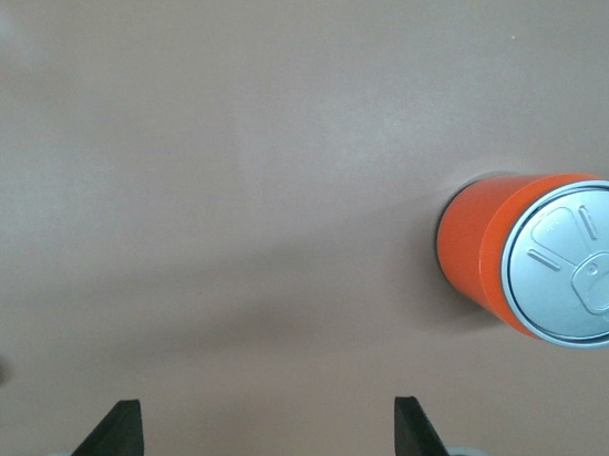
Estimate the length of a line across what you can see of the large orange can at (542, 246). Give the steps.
True size ≈ 16.5 cm
Opposite edges: (542, 175), (542, 338)
Size in pixels = 338 - 175 = 163 px
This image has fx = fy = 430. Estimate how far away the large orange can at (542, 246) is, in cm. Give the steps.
Depth = focal length * true size / size in pixels = 430 * 16.5 / 163 = 43.5 cm
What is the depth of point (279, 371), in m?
0.656
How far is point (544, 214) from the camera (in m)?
0.409
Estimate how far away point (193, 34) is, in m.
0.585
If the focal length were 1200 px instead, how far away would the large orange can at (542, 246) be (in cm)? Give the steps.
Depth = focal length * true size / size in pixels = 1200 * 16.5 / 163 = 121.5 cm
